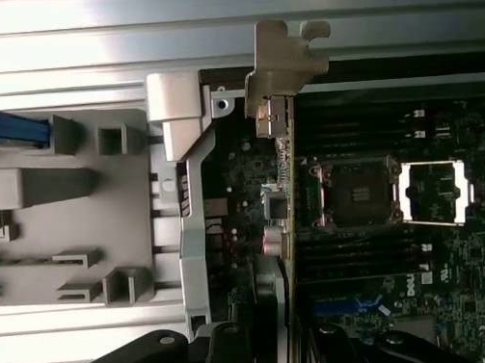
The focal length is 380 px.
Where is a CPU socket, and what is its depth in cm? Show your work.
Location: (360, 193)
Edge pixels: (319, 196), (397, 191)
Apparent size = √((397 - 319)² + (196 - 191)²) = 78 px
Real size ≈ 8.1 cm
Distance from the camera = focal length × real size / apparent size = 380 × 8.1 / 78 = 39.5 cm
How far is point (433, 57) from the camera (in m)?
0.239
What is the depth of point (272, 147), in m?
0.388
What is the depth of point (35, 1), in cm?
39.7
